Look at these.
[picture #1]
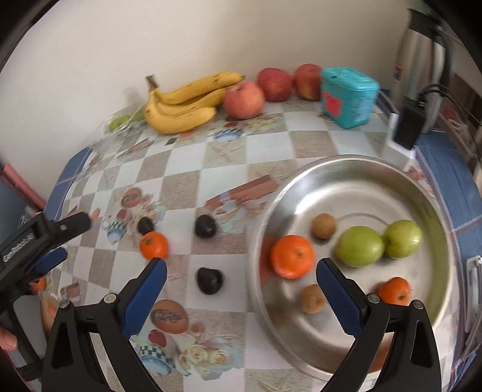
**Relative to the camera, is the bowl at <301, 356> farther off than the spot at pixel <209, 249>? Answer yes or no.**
no

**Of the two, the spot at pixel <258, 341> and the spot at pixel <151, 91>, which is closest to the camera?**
the spot at pixel <258, 341>

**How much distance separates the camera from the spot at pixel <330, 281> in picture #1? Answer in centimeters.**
8.7 centimetres

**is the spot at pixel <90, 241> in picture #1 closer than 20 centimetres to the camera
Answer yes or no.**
no

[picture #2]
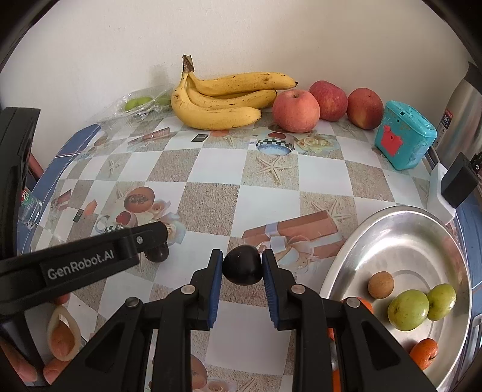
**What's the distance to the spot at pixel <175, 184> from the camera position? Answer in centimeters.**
22.1 centimetres

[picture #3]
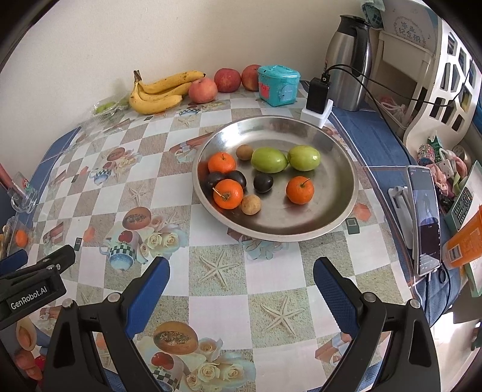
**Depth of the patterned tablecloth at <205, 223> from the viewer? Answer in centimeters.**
23.5 centimetres

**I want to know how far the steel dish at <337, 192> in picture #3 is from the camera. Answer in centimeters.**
23.9 centimetres

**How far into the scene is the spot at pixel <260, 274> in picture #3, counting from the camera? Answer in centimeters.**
19.7 centimetres

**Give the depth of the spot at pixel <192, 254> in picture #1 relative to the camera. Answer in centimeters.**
20.2 centimetres

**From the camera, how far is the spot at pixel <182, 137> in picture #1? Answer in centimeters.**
32.1 centimetres

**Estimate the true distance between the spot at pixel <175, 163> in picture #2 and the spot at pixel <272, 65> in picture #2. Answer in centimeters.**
27.4 centimetres

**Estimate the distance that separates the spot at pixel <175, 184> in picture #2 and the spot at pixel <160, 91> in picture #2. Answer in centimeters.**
29.0 centimetres

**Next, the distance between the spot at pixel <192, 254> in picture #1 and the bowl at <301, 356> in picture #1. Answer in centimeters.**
15.5 centimetres

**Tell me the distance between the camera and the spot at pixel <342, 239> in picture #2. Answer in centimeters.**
16.1 centimetres

